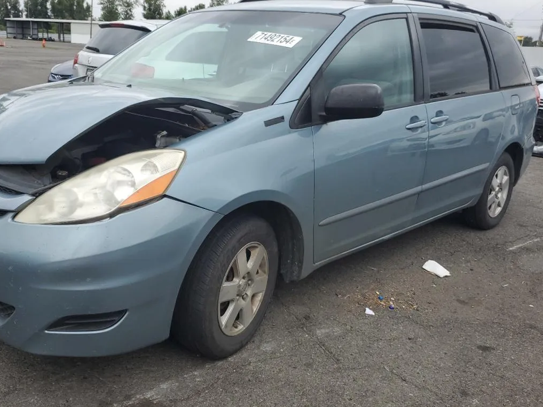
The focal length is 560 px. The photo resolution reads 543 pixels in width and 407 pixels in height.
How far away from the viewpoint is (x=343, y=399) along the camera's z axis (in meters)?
2.55

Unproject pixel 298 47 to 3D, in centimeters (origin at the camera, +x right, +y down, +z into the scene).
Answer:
(15, -88, 318)

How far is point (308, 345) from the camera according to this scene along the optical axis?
297cm

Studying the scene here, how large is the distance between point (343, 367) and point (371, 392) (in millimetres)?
220

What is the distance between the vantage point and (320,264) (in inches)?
128

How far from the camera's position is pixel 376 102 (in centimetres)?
291

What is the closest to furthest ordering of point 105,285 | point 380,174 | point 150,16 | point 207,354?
point 105,285 → point 207,354 → point 380,174 → point 150,16

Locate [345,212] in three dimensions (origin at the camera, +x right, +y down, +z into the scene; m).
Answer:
(0.42, 0.05, 3.24)

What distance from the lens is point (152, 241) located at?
2217 mm

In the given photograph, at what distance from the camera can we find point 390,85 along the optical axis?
3586 millimetres

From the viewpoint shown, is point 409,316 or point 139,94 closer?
point 139,94

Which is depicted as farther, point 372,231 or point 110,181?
point 372,231

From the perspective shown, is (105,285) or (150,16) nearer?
(105,285)

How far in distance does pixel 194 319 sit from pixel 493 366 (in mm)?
1605

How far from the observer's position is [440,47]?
4.09 m

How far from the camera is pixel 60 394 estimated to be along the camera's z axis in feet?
7.83

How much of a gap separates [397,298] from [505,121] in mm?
2022

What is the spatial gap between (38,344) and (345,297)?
1951mm

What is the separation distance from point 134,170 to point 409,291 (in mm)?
2223

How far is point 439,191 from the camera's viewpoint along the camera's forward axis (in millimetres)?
4128

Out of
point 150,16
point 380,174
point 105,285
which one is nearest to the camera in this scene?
point 105,285

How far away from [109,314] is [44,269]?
327 mm

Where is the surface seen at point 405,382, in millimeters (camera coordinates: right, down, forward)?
(647, 865, 2742)
